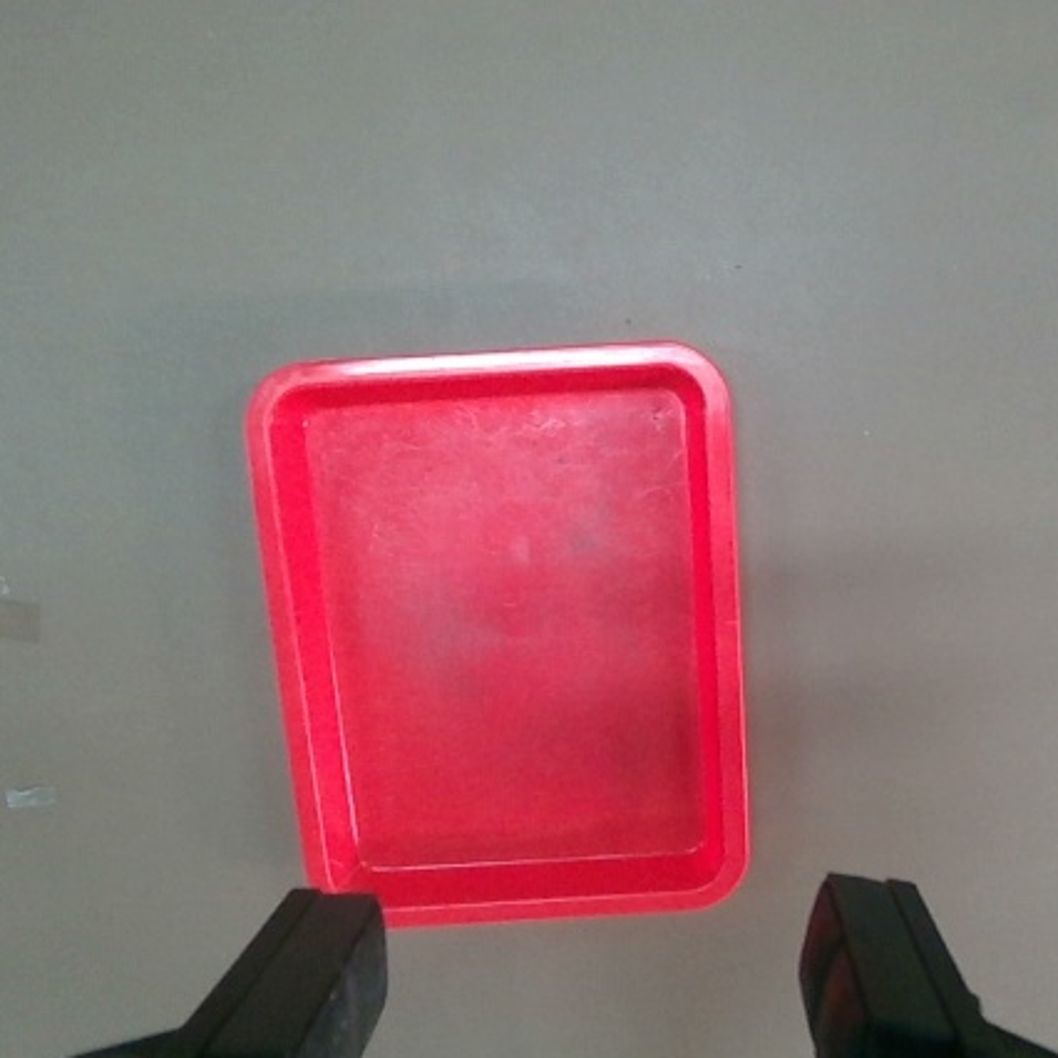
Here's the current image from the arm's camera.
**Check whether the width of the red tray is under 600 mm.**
Yes.

